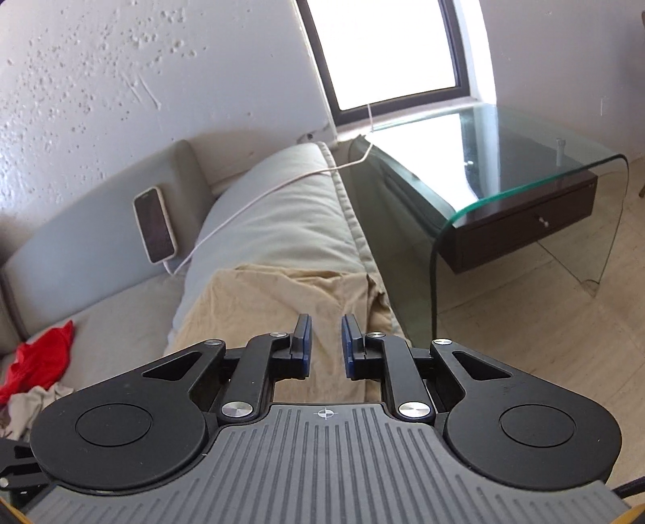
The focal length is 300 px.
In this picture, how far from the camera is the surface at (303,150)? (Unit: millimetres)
604 millimetres
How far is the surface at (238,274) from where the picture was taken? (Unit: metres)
0.282 metres
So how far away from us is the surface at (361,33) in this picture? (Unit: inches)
27.5 inches
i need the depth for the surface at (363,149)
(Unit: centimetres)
72.4 centimetres
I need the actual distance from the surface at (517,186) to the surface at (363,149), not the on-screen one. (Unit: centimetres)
42.1 centimetres
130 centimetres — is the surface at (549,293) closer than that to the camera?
yep
